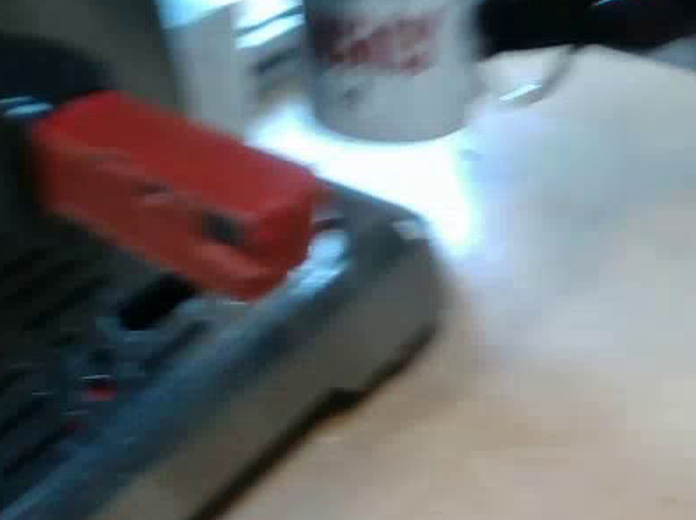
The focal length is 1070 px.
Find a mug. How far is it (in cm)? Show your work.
Location: (390, 11)
Edge pixels: (309, 45), (477, 45)
Span in the image = 477 - 309 = 168 px
Physical span: about 6.7 cm
Depth = focal length * physical span / span in the image = 1070 * 6.7 / 168 = 42.7 cm
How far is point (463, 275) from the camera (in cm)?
47.8
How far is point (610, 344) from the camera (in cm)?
43.8
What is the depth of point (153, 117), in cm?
17.6
